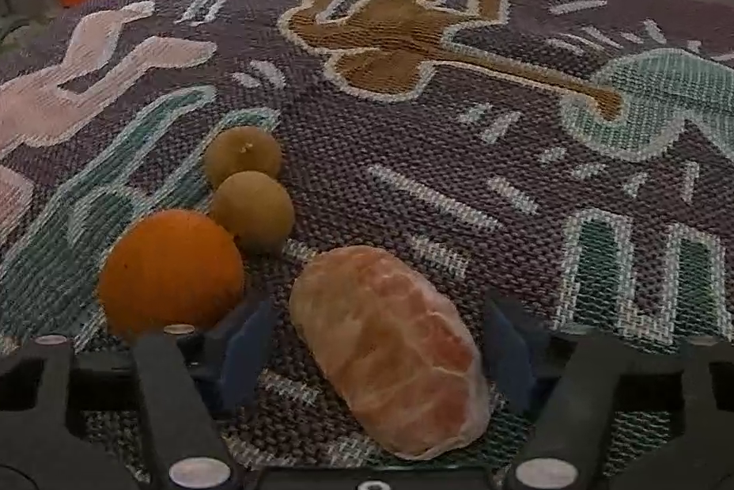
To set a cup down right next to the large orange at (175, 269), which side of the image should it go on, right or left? left
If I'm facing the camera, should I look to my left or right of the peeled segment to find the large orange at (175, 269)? right
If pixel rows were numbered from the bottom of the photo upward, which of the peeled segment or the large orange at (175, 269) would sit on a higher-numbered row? the large orange
